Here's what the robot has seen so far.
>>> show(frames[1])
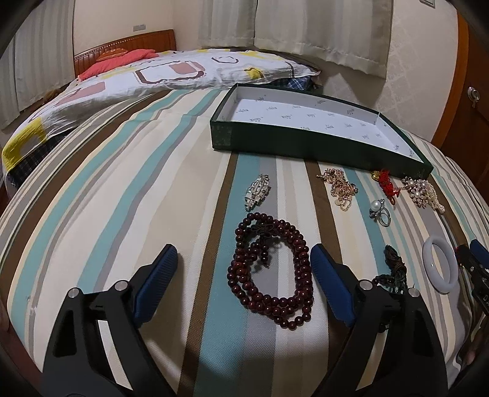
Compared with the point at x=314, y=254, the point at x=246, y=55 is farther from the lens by 26.6 inches.
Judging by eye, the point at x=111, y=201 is 5.7 inches from the camera.
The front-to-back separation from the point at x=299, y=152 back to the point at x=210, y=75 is 15.1 inches.
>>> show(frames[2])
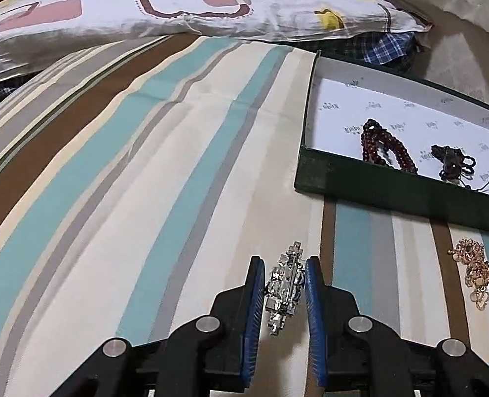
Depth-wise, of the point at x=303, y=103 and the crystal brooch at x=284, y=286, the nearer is the crystal brooch at x=284, y=286.
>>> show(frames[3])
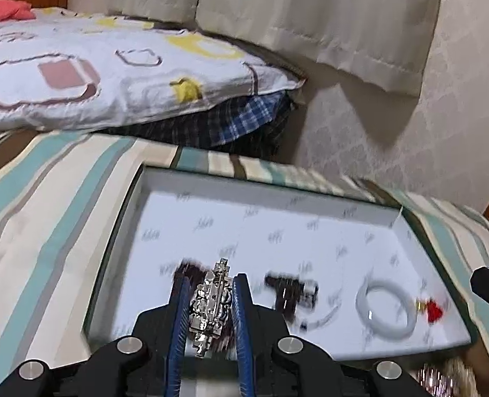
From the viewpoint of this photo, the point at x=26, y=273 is 8.3 inches away.
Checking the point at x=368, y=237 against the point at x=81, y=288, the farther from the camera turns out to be the point at x=368, y=237.
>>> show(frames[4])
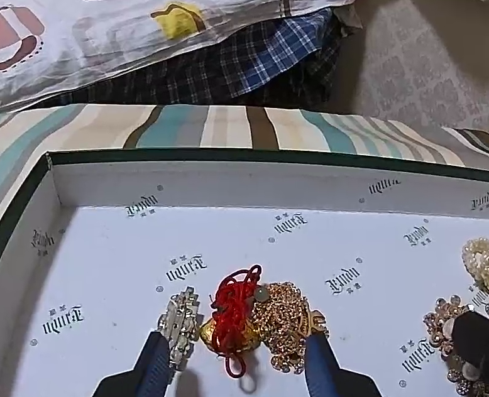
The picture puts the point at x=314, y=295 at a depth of 6.5 inches.
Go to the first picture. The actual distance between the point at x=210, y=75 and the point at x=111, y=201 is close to 24.7 inches.
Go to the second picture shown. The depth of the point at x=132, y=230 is 6.8 inches.
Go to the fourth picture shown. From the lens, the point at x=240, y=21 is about 24.4 inches away.
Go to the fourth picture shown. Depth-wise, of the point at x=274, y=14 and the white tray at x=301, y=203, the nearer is the white tray at x=301, y=203.
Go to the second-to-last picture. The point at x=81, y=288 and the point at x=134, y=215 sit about 3.9 inches from each other.
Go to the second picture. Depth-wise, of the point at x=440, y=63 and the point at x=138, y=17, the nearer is the point at x=138, y=17.
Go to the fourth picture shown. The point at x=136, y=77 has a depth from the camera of 21.0 inches.
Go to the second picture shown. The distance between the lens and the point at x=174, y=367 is 2.3 inches.
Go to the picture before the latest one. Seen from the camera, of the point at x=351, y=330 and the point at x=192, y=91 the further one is the point at x=192, y=91.
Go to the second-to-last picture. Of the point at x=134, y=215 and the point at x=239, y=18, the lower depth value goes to the point at x=134, y=215.
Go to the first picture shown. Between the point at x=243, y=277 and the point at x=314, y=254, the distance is 1.8 inches.
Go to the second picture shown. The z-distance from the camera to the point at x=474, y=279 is 6.1 inches.
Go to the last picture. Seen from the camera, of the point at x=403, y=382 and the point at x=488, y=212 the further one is the point at x=488, y=212.
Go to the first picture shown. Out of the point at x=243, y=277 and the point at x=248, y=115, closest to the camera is the point at x=243, y=277.
